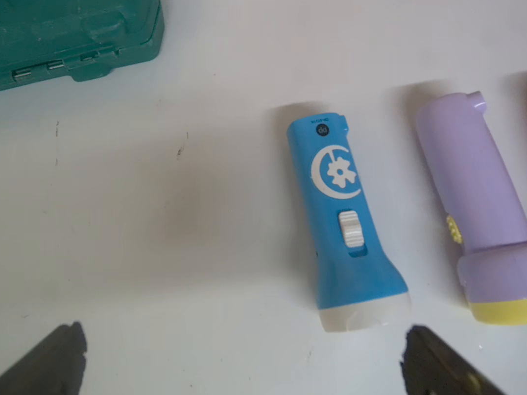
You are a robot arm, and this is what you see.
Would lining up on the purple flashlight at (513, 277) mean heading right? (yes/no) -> Yes.
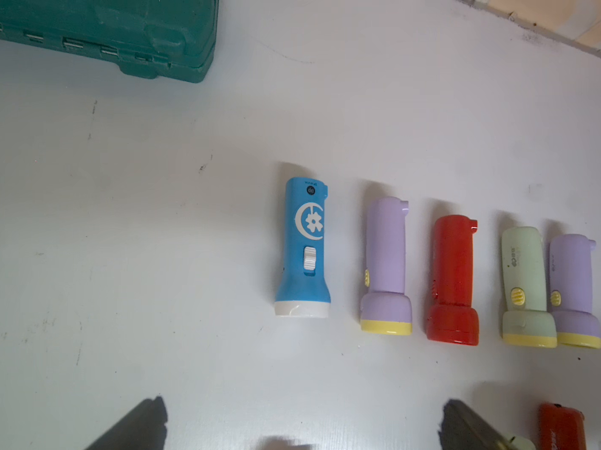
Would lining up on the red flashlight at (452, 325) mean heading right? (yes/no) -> Yes.
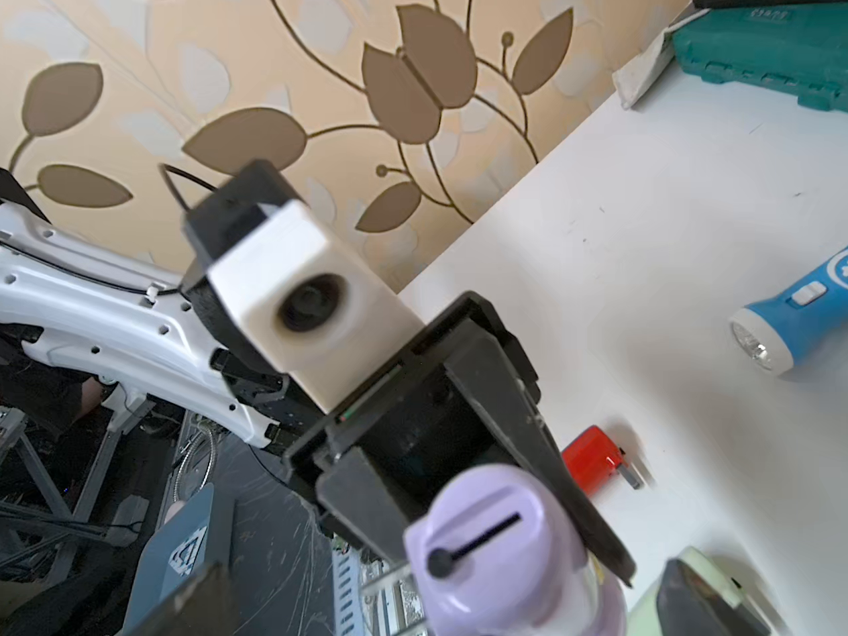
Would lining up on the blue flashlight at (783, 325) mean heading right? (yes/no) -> Yes.
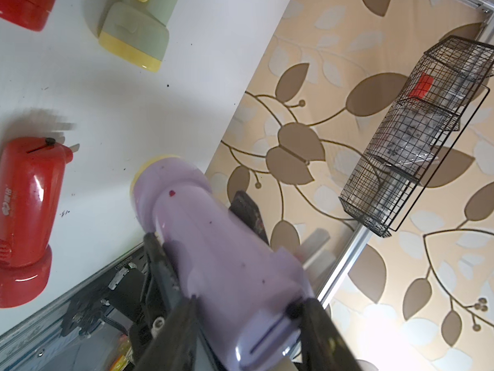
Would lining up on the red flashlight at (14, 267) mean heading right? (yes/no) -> No.
